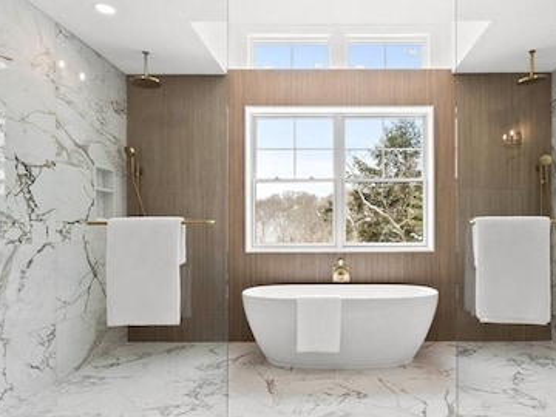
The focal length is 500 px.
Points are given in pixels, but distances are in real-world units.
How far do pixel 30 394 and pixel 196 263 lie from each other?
1009mm

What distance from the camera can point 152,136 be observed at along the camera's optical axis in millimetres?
2496

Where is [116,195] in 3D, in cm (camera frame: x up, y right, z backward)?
(6, -75, -247)

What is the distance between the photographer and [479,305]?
231 centimetres

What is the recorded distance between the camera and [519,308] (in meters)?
2.25

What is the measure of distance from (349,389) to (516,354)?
1.10m

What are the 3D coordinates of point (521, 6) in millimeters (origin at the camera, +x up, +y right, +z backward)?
(1019, 1232, -2426)

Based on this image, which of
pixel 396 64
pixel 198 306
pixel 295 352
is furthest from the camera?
pixel 396 64

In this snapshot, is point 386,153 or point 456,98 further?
point 386,153

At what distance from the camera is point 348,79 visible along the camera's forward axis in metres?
4.26

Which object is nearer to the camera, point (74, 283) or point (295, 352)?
point (74, 283)

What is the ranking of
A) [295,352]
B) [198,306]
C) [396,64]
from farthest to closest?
[396,64]
[295,352]
[198,306]

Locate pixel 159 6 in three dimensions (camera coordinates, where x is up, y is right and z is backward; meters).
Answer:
(0.98, -0.56, -2.57)

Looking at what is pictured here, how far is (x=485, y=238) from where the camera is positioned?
90.1 inches

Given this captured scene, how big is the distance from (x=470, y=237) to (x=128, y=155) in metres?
1.69

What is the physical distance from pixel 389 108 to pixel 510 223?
213 centimetres

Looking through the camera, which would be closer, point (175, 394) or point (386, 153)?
point (175, 394)

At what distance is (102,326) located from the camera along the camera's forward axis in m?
2.48

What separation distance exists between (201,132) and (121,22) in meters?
0.65

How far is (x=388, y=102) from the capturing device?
4.19 m

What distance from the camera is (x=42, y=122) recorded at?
8.25 feet

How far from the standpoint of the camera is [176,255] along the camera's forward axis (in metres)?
2.46

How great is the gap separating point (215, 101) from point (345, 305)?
161cm
